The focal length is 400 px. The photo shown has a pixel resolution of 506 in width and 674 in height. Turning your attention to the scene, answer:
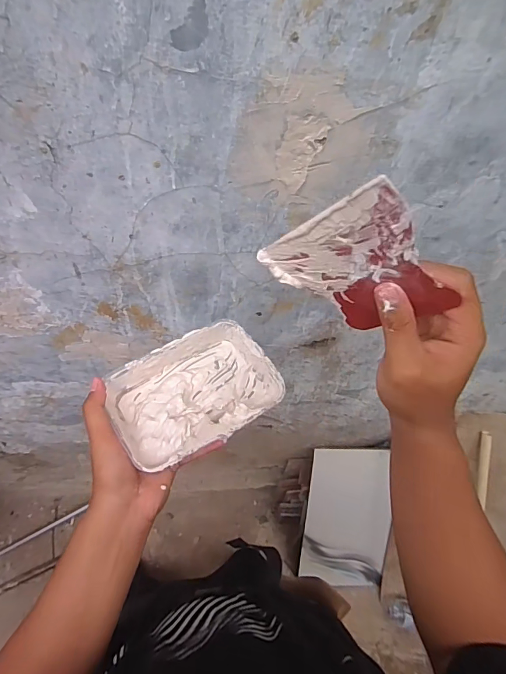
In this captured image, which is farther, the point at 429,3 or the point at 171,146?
the point at 171,146

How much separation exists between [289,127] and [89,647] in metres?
0.47

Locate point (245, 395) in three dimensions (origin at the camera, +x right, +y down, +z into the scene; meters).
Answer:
(-0.009, 0.063, 0.458)

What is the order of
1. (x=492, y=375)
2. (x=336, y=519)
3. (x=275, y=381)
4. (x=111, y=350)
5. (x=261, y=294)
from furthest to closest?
1. (x=336, y=519)
2. (x=492, y=375)
3. (x=111, y=350)
4. (x=261, y=294)
5. (x=275, y=381)

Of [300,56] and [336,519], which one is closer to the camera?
[300,56]

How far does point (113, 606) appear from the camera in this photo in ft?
1.20

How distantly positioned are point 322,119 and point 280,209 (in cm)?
10.2

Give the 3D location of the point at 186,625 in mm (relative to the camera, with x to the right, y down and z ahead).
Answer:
(-65, 276, 408)

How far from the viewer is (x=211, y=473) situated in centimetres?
141.5

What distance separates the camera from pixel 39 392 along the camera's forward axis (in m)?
0.75

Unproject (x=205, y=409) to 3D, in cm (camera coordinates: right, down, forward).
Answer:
(-5.2, 7.5, 43.7)

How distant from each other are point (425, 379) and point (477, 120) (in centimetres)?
24.0

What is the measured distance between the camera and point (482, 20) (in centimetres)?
28.4

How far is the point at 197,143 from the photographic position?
34.2cm

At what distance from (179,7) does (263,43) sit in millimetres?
63

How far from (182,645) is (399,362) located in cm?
31.7

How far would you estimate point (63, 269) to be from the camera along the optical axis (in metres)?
0.46

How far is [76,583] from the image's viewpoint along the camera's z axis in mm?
351

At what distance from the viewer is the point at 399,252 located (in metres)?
0.26

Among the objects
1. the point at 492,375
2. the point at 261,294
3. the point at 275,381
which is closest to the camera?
the point at 275,381

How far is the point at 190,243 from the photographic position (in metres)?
0.45

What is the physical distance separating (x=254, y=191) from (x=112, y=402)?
0.27 meters

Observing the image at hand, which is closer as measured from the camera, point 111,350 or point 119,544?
point 119,544
